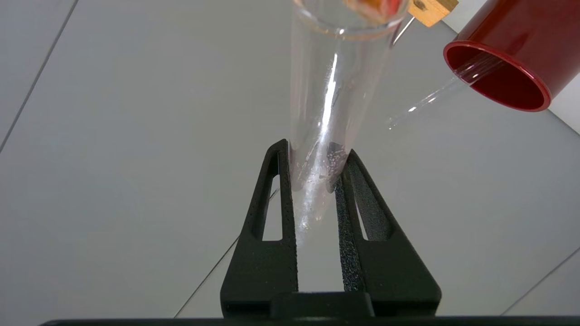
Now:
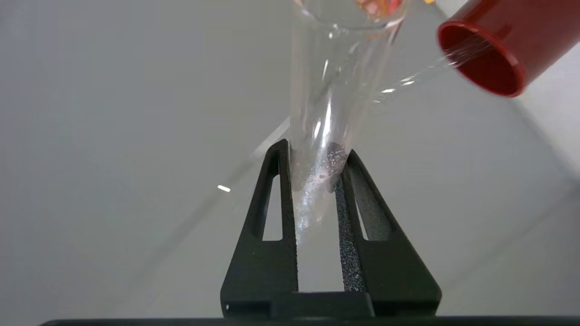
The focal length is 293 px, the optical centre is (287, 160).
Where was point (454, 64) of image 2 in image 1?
[467, 82]
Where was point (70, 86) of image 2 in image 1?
[94, 142]
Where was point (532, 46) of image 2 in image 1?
[549, 59]
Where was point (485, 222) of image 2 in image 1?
[530, 240]
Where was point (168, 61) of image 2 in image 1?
[182, 109]
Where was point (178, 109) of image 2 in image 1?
[195, 153]
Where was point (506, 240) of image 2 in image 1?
[560, 259]
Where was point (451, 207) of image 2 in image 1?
[489, 227]
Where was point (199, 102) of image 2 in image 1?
[214, 144]
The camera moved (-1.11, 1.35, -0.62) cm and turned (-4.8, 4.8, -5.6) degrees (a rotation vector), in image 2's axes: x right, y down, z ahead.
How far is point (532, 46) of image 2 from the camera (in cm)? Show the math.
In image 1: (549, 59)
Lens distortion: small
With the camera's turn undone = (549, 59) rotated by (4.8, -4.8, 5.6) degrees = (523, 63)
Disparity in y = 63 - 46 = 17 px
Pixels from centre = 63 - 160 = -97 px
Depth = (focal length × move down - pixels from centre × move ahead) / disparity = (293 × 1.35 - (-97) × (-0.62)) / 17 = (395.55 - 60.14) / 17 = 335.41 / 17 = 19.7 cm
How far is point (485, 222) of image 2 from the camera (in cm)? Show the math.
In image 1: (530, 240)
Lens distortion: small
With the camera's turn undone = (530, 240) rotated by (4.8, -4.8, 5.6) degrees = (480, 230)
Disparity in y = 230 - 222 = 8 px, too small to triangulate
Depth ≈ 49.9 cm
